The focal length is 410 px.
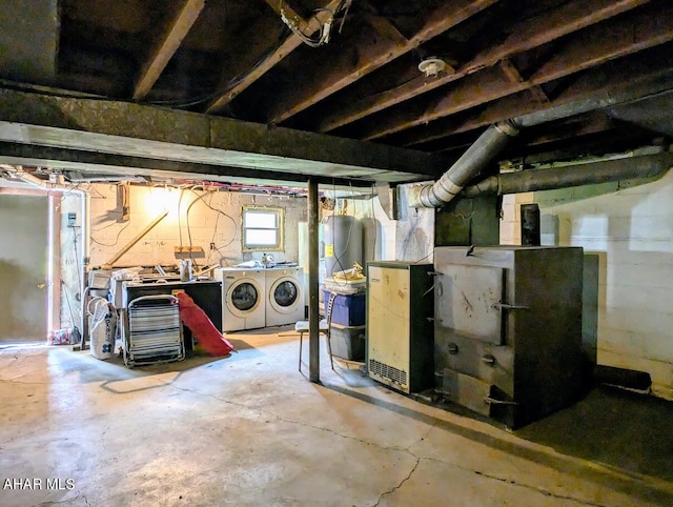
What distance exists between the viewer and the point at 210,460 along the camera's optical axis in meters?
2.52

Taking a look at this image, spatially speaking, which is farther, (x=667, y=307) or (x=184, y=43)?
(x=667, y=307)

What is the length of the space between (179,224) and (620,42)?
18.2ft

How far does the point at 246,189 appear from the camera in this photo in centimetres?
648

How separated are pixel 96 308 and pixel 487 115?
4.56 m

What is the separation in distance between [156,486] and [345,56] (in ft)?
8.12

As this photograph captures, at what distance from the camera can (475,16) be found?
179 cm

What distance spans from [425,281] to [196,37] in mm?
2505

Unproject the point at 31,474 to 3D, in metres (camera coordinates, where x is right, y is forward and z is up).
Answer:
(-1.74, 2.35, -1.26)

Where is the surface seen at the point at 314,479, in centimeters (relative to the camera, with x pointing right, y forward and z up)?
(-12, 232, -126)

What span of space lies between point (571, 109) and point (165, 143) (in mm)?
2342

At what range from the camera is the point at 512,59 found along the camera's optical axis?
2.10 meters

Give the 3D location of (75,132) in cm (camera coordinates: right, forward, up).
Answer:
(-138, 219, 64)

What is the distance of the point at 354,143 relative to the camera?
321 cm

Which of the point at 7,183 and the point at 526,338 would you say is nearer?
the point at 526,338

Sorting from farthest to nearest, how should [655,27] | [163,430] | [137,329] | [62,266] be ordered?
[62,266], [137,329], [163,430], [655,27]

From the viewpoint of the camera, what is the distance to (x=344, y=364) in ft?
14.5

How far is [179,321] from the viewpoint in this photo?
4633 mm

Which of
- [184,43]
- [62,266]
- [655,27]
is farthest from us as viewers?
[62,266]

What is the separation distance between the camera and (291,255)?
7152 mm

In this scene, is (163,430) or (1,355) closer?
(163,430)

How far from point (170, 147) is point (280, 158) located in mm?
714

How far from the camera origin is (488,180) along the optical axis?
3596 millimetres
